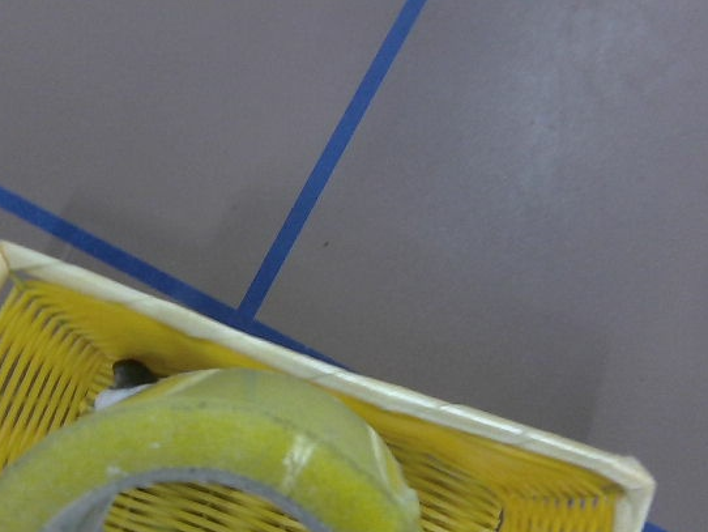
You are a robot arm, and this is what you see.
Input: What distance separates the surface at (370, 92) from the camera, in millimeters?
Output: It's 391 millimeters away.
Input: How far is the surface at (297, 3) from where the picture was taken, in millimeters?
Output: The surface at (297, 3) sits about 403 millimeters away.
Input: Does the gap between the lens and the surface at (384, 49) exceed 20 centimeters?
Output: yep
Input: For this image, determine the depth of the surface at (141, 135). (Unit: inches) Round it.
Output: Somewhere near 15 inches.
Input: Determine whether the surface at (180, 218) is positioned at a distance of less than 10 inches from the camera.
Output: nope
